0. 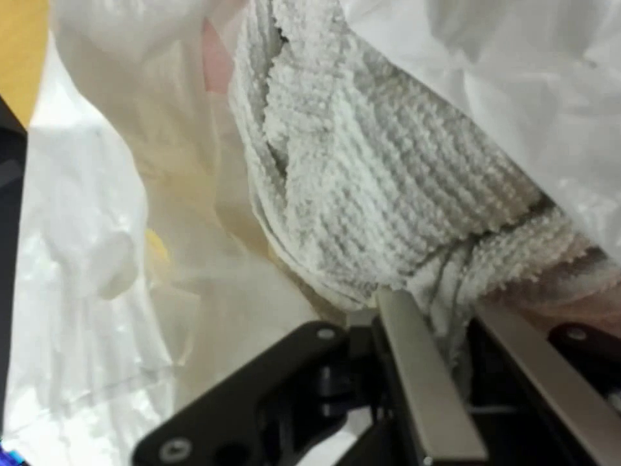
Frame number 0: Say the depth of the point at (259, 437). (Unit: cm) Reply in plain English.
I'd say 8.4 centimetres.
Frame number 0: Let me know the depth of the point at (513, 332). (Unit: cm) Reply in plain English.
11.3 centimetres from the camera.
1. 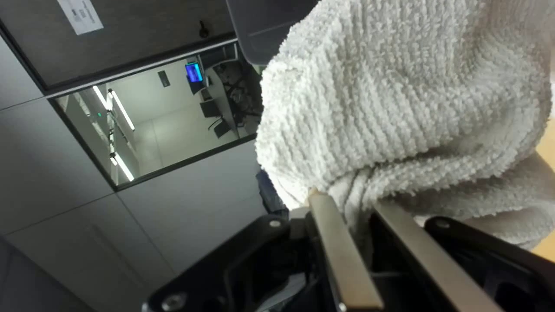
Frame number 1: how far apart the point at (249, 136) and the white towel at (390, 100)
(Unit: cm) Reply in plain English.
They're about 409.0 centimetres apart.
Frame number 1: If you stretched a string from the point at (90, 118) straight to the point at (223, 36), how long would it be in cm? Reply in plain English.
151.3 centimetres
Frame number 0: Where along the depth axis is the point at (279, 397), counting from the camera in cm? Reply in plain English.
That's 9.6 centimetres.
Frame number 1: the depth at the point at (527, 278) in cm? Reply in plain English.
The camera is 9.7 centimetres from the point at (527, 278).
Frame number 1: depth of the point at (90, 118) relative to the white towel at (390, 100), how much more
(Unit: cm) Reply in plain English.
by 294.4 centimetres
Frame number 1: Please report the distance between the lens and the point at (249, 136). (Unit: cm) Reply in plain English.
Depth: 417.9 centimetres.
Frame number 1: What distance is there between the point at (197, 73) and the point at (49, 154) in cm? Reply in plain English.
Somewhere around 157.1 centimetres.
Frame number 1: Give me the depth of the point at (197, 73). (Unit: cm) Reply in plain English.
Its depth is about 331.6 centimetres.
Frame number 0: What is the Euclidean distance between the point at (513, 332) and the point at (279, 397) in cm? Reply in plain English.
It comes to 5.9 centimetres.
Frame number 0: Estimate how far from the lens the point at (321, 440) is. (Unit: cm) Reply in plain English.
11.5 centimetres.
